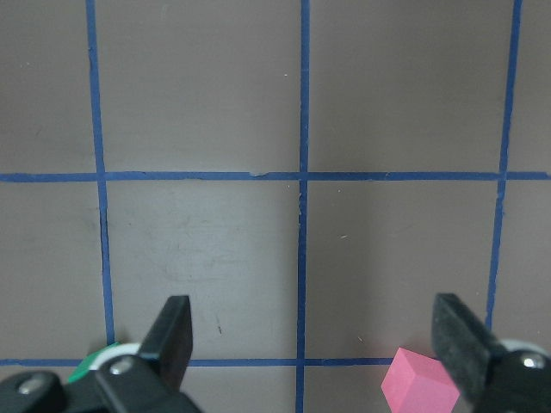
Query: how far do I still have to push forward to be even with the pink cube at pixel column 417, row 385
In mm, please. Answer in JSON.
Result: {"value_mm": 255}
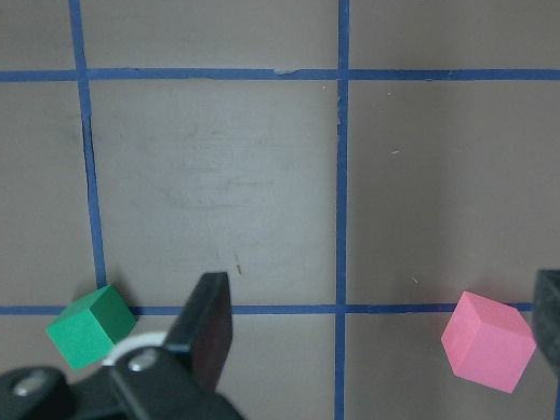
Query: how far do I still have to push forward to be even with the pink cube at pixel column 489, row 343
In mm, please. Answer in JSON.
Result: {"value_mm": 267}
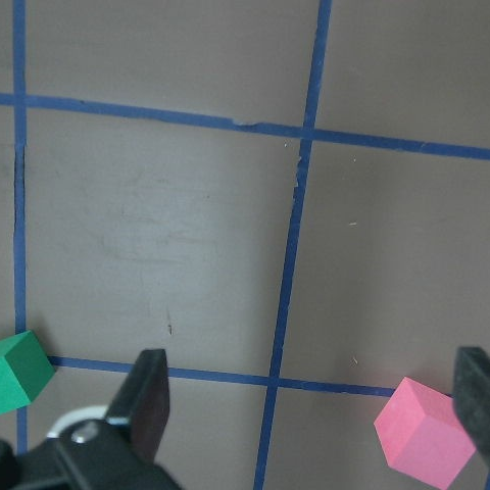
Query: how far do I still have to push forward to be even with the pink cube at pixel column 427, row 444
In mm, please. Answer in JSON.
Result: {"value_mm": 216}
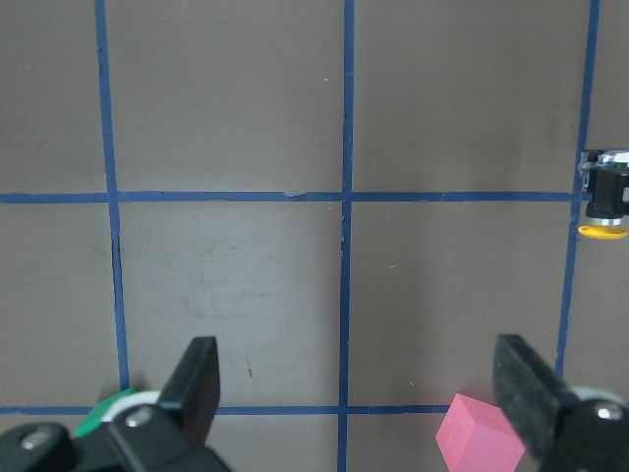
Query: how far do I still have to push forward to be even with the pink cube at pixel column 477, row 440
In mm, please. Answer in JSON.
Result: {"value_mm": 253}
